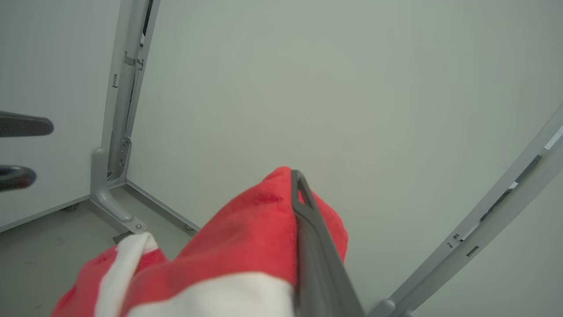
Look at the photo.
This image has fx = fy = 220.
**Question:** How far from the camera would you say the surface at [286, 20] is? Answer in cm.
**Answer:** Roughly 49.0 cm

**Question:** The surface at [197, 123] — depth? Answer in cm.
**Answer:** Roughly 63.5 cm

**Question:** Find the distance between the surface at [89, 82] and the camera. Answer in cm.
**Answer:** Roughly 49.7 cm

